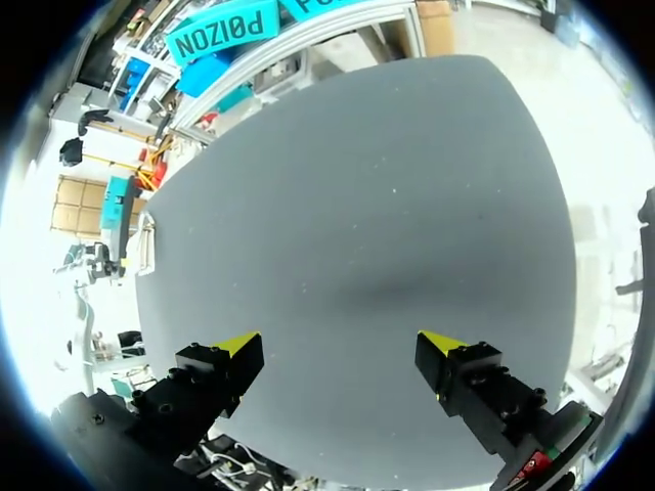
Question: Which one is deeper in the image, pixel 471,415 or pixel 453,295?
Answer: pixel 453,295

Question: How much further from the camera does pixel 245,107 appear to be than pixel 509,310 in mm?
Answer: 1282mm

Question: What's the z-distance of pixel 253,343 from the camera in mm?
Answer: 103mm

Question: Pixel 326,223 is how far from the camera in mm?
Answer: 254mm

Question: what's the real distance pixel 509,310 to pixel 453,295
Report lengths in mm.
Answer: 68mm

